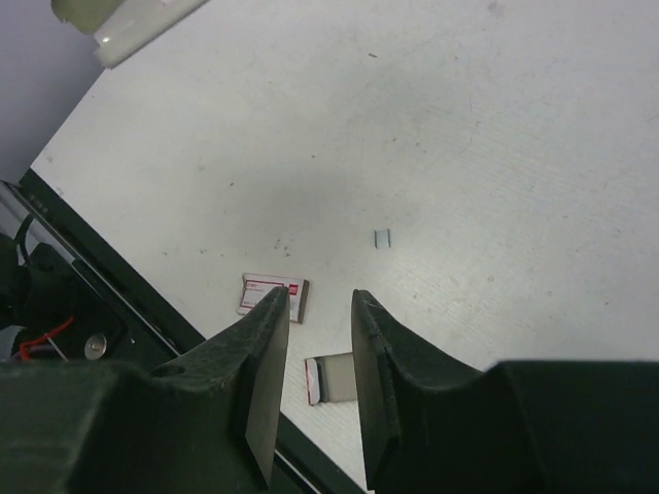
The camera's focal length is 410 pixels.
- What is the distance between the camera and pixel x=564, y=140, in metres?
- 0.340 metres
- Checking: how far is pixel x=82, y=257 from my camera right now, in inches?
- 19.6 inches
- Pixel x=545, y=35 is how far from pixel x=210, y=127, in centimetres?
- 36.9 centimetres
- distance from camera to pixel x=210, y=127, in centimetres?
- 49.1 centimetres
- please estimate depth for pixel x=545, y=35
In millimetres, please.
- 376 millimetres
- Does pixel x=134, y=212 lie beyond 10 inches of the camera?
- yes
